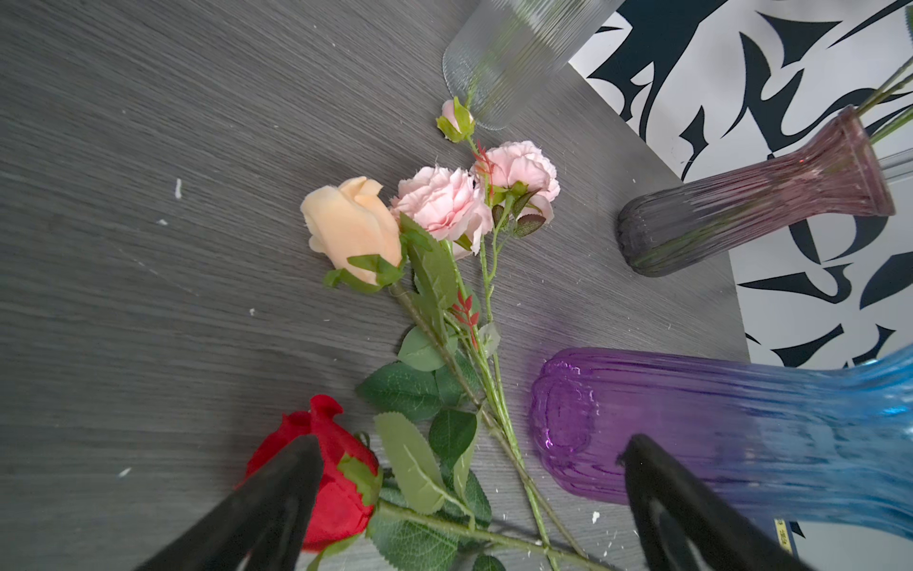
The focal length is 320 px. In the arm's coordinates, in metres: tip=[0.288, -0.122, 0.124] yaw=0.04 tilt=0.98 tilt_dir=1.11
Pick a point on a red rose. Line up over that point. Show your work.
Red rose: pixel (340, 516)
Where the gripper would land: (374, 437)
Error right in the picture ≈ -0.012 m
Error up in the picture ≈ -0.028 m
Picture right, in the arm's axes = (cos(yaw), sin(yaw)) = (cos(0.04), sin(0.04)) = (0.999, 0.040)
Picture up, in the arm's axes = (-sin(yaw), cos(yaw)) = (-0.040, 0.999)
Move = error right * picture right + error up * picture up = -0.012 * (0.999, 0.040) + (-0.028) * (-0.040, 0.999) = (-0.011, -0.028) m
Target = tip + move = (0.288, -0.122) + (-0.011, -0.028) = (0.277, -0.150) m
Length of the move = sqrt((-0.011)^2 + (-0.028)^2) = 0.030 m
Lined up before moving (within 0.02 m)? 0.030 >= 0.02, so no
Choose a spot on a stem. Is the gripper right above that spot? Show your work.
Stem: pixel (445, 526)
Where the gripper would land: (374, 437)
Error right in the picture ≈ 0.057 m
Error up in the picture ≈ -0.049 m
Picture right, in the arm's axes = (cos(yaw), sin(yaw)) = (cos(0.04), sin(0.04)) = (0.999, 0.040)
Picture up, in the arm's axes = (-sin(yaw), cos(yaw)) = (-0.040, 0.999)
Move = error right * picture right + error up * picture up = 0.057 * (0.999, 0.040) + (-0.049) * (-0.040, 0.999) = (0.059, -0.047) m
Target = tip + move = (0.288, -0.122) + (0.059, -0.047) = (0.347, -0.169) m
Length of the move = sqrt(0.059^2 + (-0.047)^2) = 0.075 m
Lined up (within 0.02 m)? 0.075 >= 0.02, so no
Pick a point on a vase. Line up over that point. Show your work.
Vase: pixel (680, 224)
Where the gripper would land: (374, 437)
Error right in the picture ≈ 0.340 m
Error up in the picture ≈ 0.193 m
Picture right, in the arm's axes = (cos(yaw), sin(yaw)) = (cos(0.04), sin(0.04)) = (0.999, 0.040)
Picture up, in the arm's axes = (-sin(yaw), cos(yaw)) = (-0.040, 0.999)
Move = error right * picture right + error up * picture up = 0.340 * (0.999, 0.040) + 0.193 * (-0.040, 0.999) = (0.332, 0.206) m
Target = tip + move = (0.288, -0.122) + (0.332, 0.206) = (0.620, 0.084) m
Length of the move = sqrt(0.332^2 + 0.206^2) = 0.391 m
Lined up before moving (within 0.02 m)? 0.391 >= 0.02, so no
